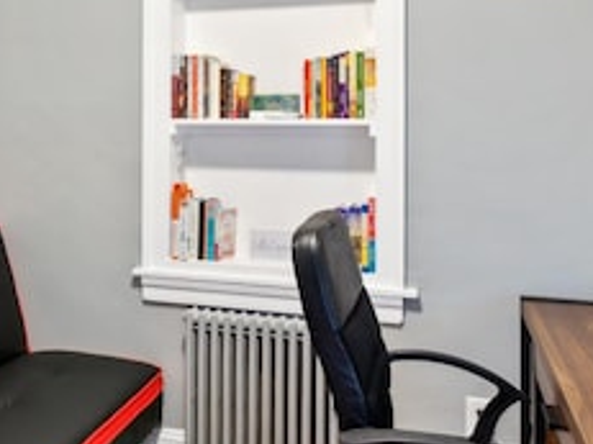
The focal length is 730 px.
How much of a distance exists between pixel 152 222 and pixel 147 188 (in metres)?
0.12

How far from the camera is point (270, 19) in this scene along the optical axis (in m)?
2.60

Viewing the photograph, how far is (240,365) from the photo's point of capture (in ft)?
8.18

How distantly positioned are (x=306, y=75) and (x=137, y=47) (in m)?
0.61

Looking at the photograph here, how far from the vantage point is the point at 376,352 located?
1.80 m

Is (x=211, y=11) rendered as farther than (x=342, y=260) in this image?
Yes

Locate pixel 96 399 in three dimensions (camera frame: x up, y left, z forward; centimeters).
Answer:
(-54, 62, 222)

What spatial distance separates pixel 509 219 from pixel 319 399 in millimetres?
810

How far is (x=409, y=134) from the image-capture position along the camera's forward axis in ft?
7.94

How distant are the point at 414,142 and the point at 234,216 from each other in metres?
0.68

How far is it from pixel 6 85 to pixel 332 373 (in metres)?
1.82

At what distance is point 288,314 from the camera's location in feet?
8.26

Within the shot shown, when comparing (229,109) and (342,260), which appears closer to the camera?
(342,260)

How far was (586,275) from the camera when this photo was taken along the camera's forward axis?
7.84 feet

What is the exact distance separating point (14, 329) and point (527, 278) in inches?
67.9

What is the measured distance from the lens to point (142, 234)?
2.60 m

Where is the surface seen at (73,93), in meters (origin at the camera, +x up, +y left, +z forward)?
(0.48, 0.84, 2.61)

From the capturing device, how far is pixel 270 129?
2617mm

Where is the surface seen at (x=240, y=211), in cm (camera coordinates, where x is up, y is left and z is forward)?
(4, 22, 269)

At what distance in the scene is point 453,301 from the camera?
2.46 m

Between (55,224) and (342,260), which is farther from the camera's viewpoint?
(55,224)
